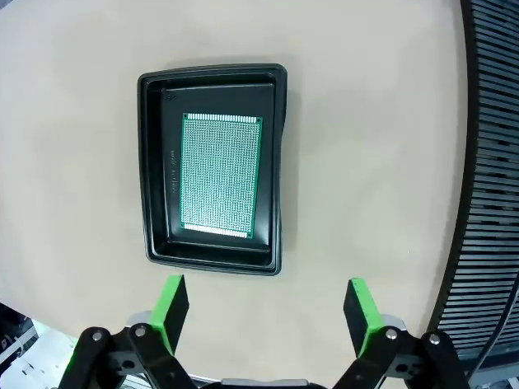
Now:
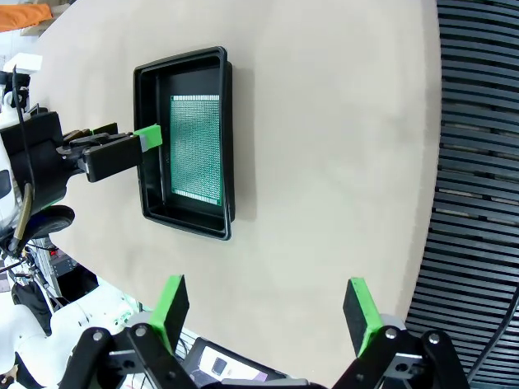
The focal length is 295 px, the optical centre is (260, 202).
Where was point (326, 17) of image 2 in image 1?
[379, 52]
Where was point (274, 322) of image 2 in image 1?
[308, 346]
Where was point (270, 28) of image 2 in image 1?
[321, 52]
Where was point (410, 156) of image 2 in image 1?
[443, 179]
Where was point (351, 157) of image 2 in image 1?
[397, 182]
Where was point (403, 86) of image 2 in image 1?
[440, 122]
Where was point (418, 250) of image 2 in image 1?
[446, 254]
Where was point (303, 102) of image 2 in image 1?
[354, 131]
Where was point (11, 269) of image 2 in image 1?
out of view
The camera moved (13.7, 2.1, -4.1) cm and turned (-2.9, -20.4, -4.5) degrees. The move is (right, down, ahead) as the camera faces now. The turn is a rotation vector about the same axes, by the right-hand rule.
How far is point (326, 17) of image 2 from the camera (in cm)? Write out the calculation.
Match in image 1: (379, 52)
Lens distortion: too large to triangulate
Estimated depth ~ 21.2 cm
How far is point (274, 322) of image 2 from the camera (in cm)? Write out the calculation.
Match in image 1: (308, 346)
Lens distortion: too large to triangulate
Estimated depth ~ 33.3 cm
